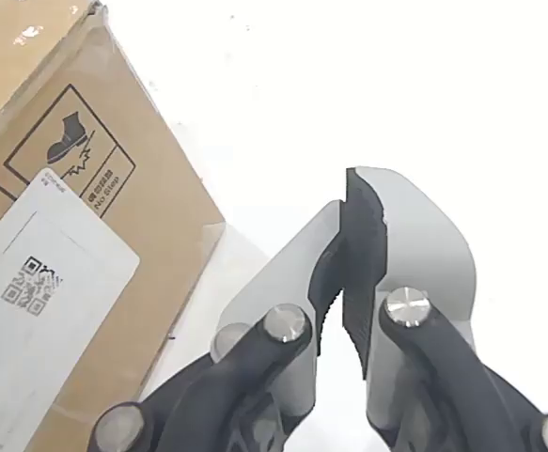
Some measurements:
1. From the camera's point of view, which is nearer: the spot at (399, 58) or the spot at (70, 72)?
the spot at (70, 72)
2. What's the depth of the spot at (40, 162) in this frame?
0.16 m
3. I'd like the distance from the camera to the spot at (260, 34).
0.37 m
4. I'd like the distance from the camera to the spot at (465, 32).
0.33 m
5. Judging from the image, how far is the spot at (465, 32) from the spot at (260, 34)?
0.17 m
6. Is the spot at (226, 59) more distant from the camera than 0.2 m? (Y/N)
Y
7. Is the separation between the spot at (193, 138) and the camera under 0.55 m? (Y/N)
Y
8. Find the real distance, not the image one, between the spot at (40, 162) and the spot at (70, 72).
0.03 m
